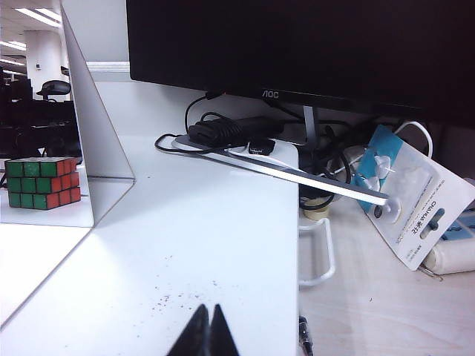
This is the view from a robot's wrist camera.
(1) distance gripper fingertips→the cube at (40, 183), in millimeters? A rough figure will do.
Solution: 339 mm
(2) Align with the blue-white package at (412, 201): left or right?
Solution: right
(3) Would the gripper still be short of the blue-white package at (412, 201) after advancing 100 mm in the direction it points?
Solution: yes
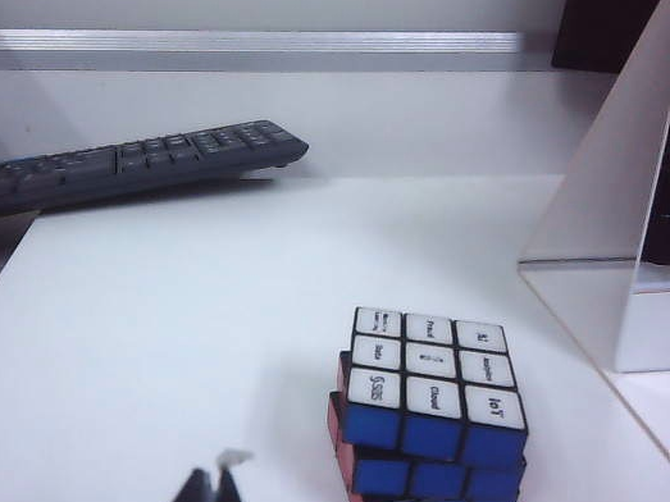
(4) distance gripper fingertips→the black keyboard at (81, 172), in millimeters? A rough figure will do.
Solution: 389 mm
